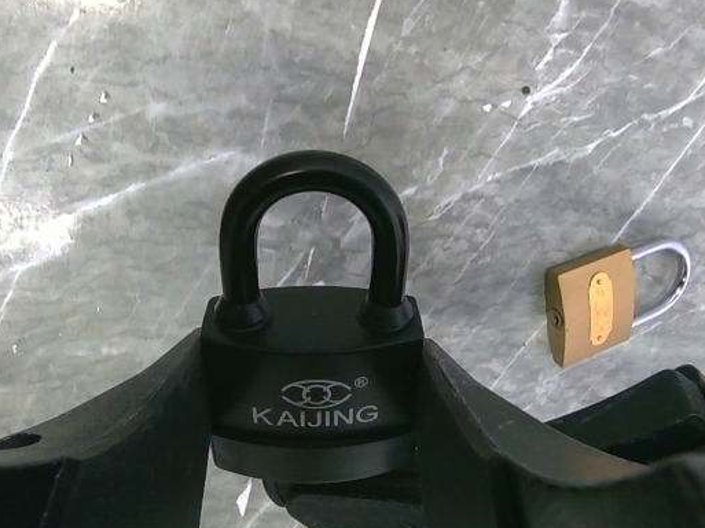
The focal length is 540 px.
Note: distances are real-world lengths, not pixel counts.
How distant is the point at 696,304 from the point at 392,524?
1.028 ft

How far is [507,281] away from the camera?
31.2cm

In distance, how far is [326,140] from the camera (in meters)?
0.25

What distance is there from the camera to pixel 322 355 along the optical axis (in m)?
0.12

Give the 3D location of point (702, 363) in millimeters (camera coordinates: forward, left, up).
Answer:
(399, -261, -74)

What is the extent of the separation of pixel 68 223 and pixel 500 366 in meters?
0.25

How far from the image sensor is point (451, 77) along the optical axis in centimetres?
25.8

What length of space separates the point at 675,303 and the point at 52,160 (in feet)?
1.24

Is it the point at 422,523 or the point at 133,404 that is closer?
the point at 133,404

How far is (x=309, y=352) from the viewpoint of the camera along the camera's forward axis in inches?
4.76

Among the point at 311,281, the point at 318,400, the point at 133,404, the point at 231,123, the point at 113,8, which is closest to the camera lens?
the point at 133,404

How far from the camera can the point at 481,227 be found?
0.961ft

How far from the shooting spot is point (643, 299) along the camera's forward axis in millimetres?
353

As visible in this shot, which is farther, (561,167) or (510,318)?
(510,318)

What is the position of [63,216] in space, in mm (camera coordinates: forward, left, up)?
(225, 122, 20)

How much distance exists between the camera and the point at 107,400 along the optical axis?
0.307 feet

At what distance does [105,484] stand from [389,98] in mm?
216

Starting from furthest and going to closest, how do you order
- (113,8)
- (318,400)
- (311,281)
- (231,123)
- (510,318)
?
(510,318) > (311,281) > (231,123) > (113,8) > (318,400)

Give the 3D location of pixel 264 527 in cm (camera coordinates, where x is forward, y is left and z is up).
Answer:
(32.3, 5.4, -16.2)

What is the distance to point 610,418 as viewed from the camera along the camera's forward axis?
0.505 feet

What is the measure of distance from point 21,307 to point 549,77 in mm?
272

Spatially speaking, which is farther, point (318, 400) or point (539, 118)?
point (539, 118)

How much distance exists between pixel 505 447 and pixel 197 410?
0.07 m
